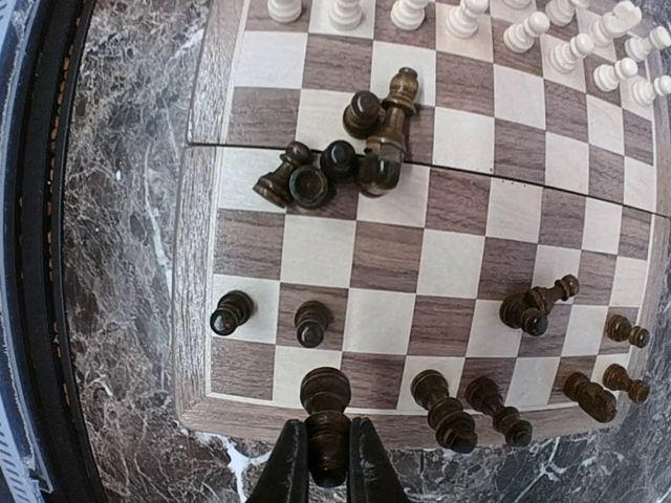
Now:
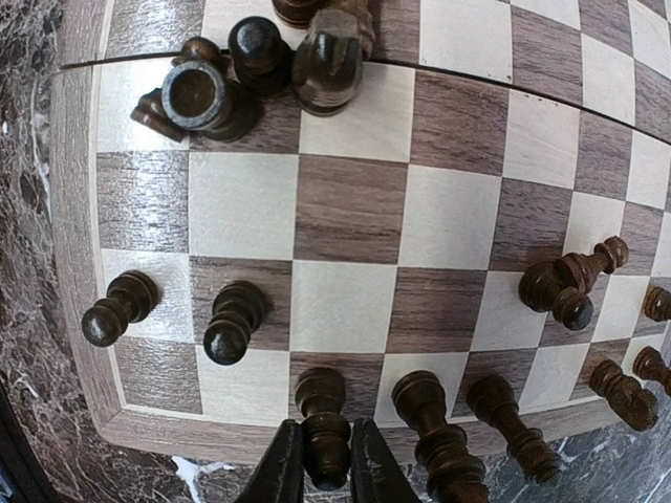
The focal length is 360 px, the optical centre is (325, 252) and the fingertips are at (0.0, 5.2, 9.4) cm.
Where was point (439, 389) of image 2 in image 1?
[443, 381]
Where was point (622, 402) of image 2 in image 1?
[587, 401]
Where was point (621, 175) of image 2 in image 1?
[576, 231]
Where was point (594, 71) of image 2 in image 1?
[555, 158]
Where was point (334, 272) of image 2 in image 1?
[375, 297]
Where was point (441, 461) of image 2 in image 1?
[443, 416]
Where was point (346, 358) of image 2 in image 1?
[380, 358]
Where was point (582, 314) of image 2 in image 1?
[539, 324]
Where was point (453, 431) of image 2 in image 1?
[451, 400]
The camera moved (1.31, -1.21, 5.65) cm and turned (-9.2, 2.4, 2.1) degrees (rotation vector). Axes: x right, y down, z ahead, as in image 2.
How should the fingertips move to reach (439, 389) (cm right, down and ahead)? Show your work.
In image 1: (443, 381)
Lens distortion: large, but it mostly cancels out here
With the camera's turn undone = (443, 381) rotated by (9.2, -2.4, -2.1) degrees = (425, 314)
Shift in y = 314 − 389 = -75 px
Pixels from centre = 314 − 252 = 62 px
Depth = (focal length × move down − pixels from centre × move ahead) ÷ shift = (360 × (-1.21) − 62 × 5.65) ÷ (-75) = (-435.6 − 350.3) ÷ (-75) = -785.9 ÷ (-75) = 10.5 cm
Right of the camera ≈ 3.6 cm
Down from the camera ≈ 4.4 cm
From the fingertips = (right, down, depth) − fingertips = (3.6, 4.4, 10.5) − (0.0, 5.2, 9.4) = (3.6, -0.8, 1.1) cm
If I closed now, would that point be between the fingertips? maybe
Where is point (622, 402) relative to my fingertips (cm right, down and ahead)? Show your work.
In image 1: (587, 401)
Lens distortion: large, but it mostly cancels out here
With the camera's turn undone = (587, 401) rotated by (9.2, -2.4, -2.1) degrees = (557, 325)
Shift in y = 325 − 402 = -77 px
Pixels from centre = 325 − 252 = 73 px
Depth = (focal length × move down − pixels from centre × move ahead) ÷ shift = (360 × (-1.21) − 73 × 5.65) ÷ (-77) = (-435.6 − 412.45) ÷ (-77) = -848.05 ÷ (-77) = 11.0 cm
Right of the camera ≈ 12.9 cm
Down from the camera ≈ 6.6 cm
From the fingertips = (right, down, depth) − fingertips = (12.9, 6.6, 11.0) − (0.0, 5.2, 9.4) = (12.9, 1.4, 1.6) cm
If I closed now, would that point be between the fingertips? no
